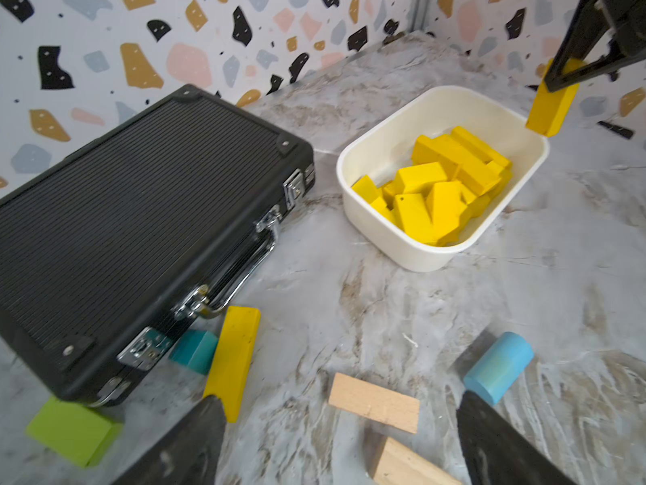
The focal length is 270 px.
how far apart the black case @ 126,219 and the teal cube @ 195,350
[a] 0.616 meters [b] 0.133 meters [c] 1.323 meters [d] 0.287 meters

[b]

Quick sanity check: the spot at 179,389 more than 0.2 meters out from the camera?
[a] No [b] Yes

[b]

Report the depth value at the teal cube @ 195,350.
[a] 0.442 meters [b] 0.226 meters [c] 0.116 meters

[b]

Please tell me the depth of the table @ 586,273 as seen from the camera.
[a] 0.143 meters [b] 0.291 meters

[b]

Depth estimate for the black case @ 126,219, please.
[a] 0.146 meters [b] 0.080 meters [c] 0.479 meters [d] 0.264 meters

[d]

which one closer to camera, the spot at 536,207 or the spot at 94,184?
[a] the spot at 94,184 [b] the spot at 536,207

[a]

